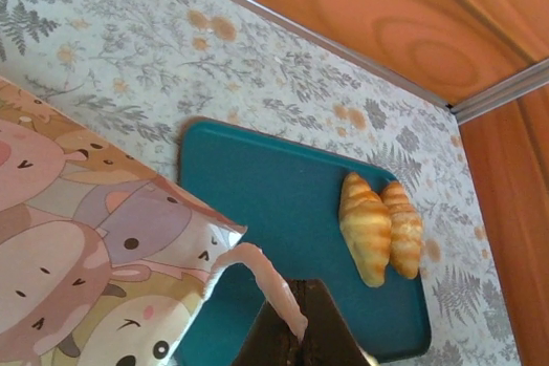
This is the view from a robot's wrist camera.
real length of the croissant @ (365, 214) (mm): 134
true width of the croissant @ (365, 214) (mm): 65
3D distance between the teal tray @ (276, 186) and the croissant @ (365, 214) (mm): 121
sensor-to-teal tray @ (276, 186) distance (mm): 506
depth of the croissant @ (365, 214) (mm): 524
